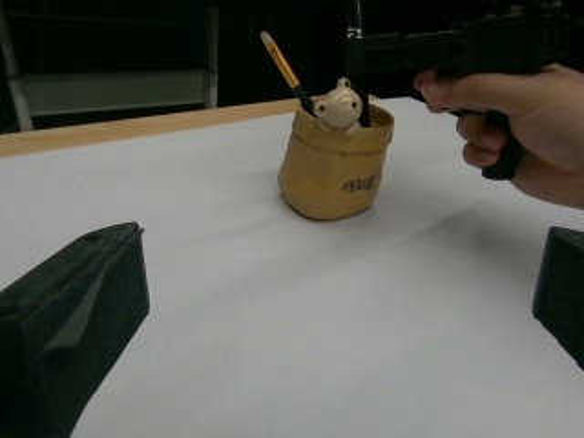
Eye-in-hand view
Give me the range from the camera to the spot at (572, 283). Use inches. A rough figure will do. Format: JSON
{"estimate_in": 3}

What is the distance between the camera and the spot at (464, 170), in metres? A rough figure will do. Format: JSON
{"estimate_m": 0.44}

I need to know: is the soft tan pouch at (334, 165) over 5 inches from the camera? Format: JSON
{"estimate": true}

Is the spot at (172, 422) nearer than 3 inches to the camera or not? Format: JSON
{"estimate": false}

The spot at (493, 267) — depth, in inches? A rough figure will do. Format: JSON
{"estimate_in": 12}

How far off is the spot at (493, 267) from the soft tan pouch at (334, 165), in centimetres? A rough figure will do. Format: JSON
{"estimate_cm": 14}

